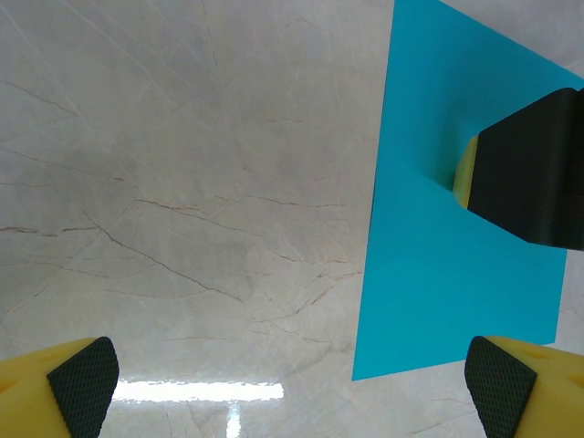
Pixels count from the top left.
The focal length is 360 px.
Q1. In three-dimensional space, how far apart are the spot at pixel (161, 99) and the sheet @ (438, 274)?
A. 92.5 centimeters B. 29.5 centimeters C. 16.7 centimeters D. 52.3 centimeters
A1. C

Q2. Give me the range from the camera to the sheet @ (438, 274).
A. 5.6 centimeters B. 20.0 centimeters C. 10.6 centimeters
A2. B

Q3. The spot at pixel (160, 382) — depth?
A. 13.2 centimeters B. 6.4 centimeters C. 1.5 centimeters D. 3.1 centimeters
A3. A

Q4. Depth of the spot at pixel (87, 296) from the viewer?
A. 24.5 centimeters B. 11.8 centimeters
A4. B

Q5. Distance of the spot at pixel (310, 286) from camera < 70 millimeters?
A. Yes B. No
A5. B

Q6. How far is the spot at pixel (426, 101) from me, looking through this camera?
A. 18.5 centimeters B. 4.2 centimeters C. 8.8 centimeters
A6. A

